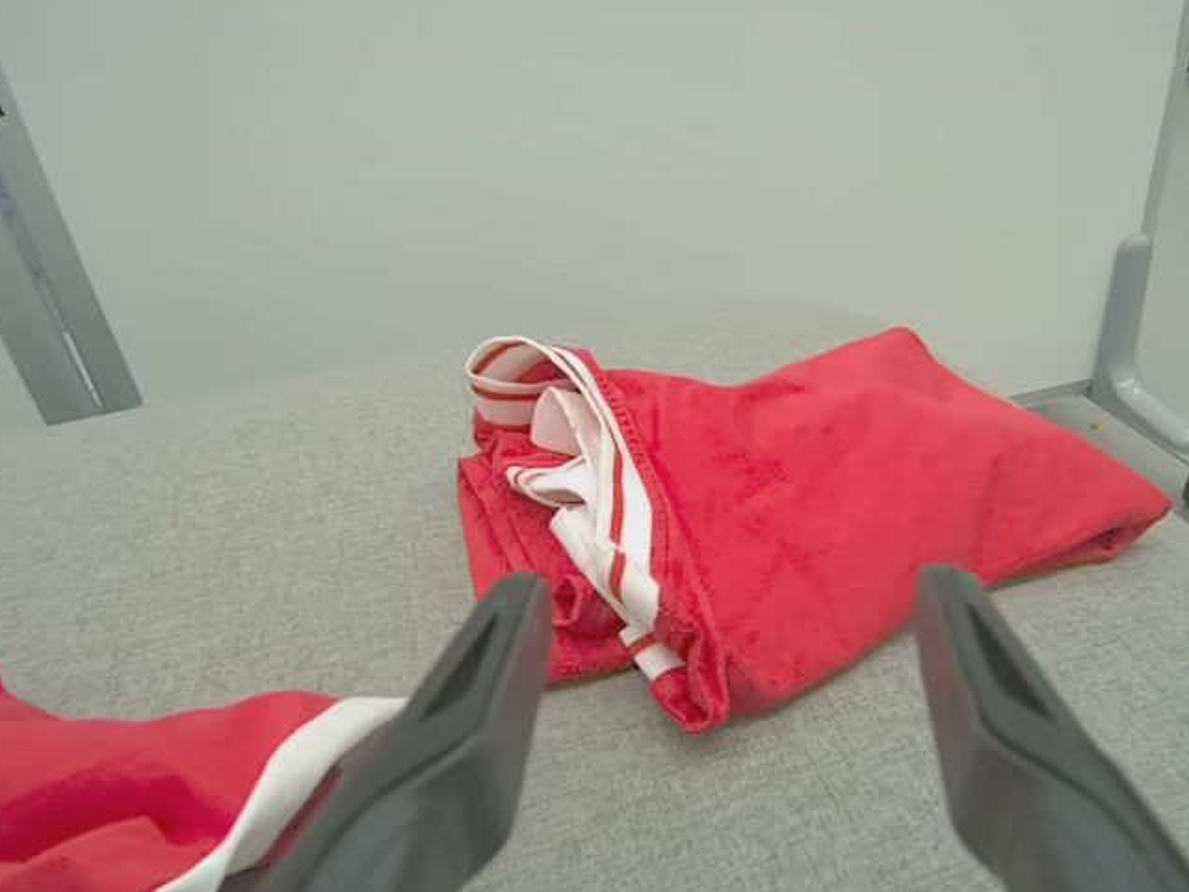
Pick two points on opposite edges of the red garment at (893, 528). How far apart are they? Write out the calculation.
Physical span ≈ 23.3 cm
Edge pixels: (466, 538), (1151, 522)
Span in pixels = √((1151 − 466)² + (538 − 522)²) = 685 px
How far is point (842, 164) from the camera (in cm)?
82.8
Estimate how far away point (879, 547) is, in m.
0.275
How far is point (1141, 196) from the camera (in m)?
0.946
